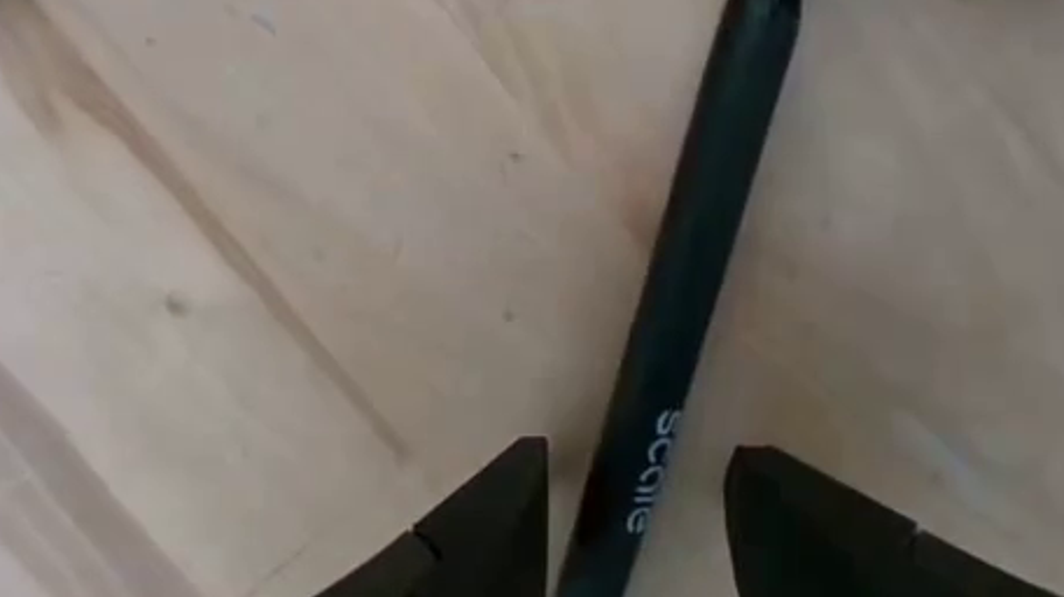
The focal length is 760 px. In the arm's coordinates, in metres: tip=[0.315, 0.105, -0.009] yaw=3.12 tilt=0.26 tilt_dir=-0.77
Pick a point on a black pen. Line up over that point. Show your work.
Black pen: pixel (696, 288)
Where the gripper would land: (637, 462)
Error right in the picture ≈ 0.007 m
Error up in the picture ≈ 0.026 m
Picture right, in the arm's axes = (cos(yaw), sin(yaw)) = (cos(3.12), sin(3.12)) = (-1.000, 0.022)
Picture up, in the arm's axes = (-sin(yaw), cos(yaw)) = (-0.022, -1.000)
Move = error right × picture right + error up × picture up = 0.007 × (-1.000, 0.022) + 0.026 × (-0.022, -1.000) = (-0.008, -0.026) m
Goal = tip + move = (0.315, 0.105) + (-0.008, -0.026) = (0.307, 0.079) m
Length of the move = √((-0.008)² + (-0.026)²) = 0.027 m
Lined up before the move (within 0.02 m)? 0.027 ≥ 0.02, so no
